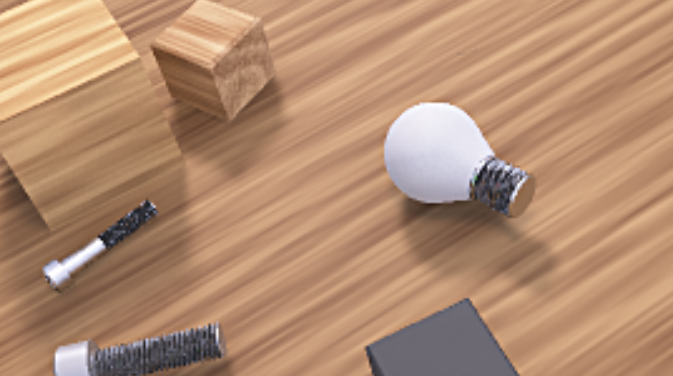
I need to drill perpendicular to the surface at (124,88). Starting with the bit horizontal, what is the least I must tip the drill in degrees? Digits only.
0
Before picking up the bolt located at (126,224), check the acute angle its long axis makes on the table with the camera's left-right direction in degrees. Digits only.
41
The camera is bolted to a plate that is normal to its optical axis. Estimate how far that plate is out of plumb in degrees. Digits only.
48
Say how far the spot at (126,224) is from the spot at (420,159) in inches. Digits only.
3.6
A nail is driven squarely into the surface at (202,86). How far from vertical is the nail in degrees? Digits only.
90
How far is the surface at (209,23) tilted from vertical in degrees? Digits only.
90
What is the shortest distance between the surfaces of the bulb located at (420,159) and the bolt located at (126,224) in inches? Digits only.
2.8
